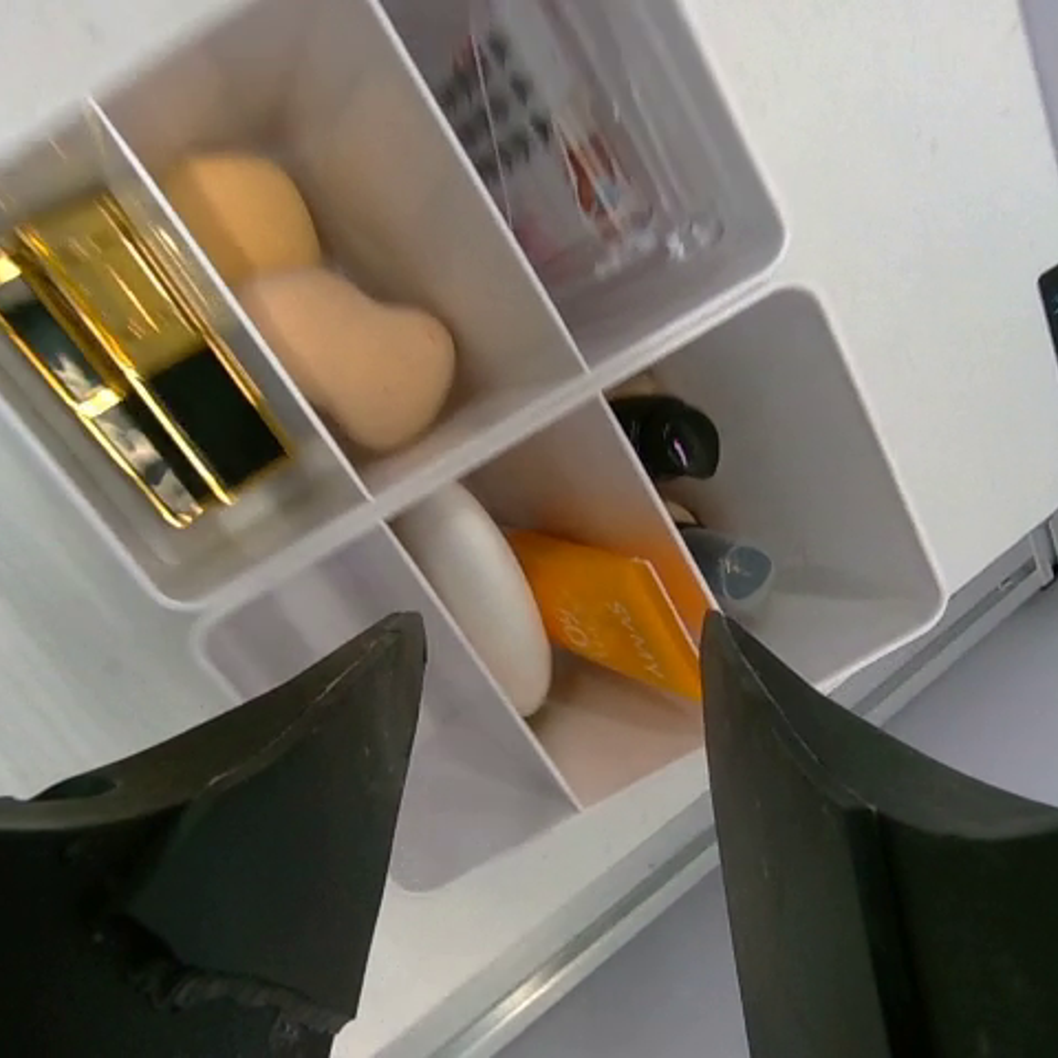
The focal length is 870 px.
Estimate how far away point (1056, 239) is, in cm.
42.7
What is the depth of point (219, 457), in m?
0.213
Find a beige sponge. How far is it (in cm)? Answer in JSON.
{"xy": [239, 203], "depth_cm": 21.4}
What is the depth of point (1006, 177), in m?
0.407
